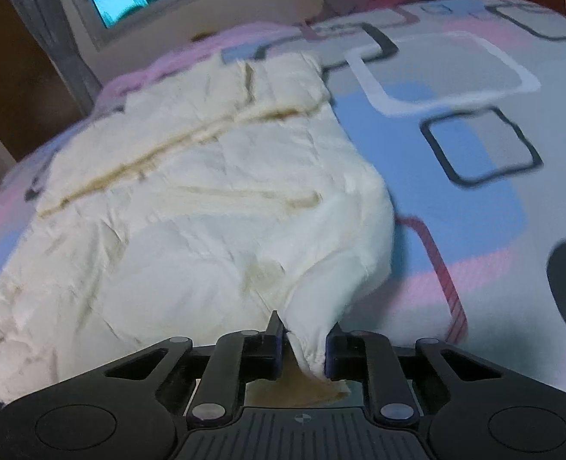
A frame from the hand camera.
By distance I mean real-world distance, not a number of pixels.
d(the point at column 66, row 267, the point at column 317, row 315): 278 mm.
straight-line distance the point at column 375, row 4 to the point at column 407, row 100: 1188 mm.
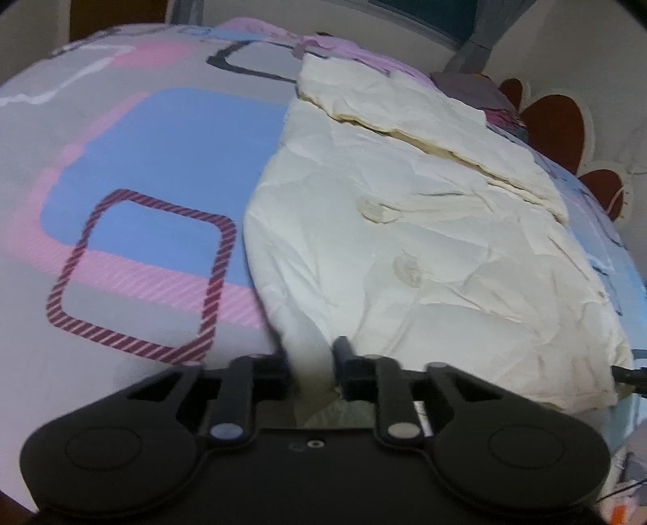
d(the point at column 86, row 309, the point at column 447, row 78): 2027 mm.
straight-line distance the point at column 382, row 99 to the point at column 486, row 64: 2010 mm.
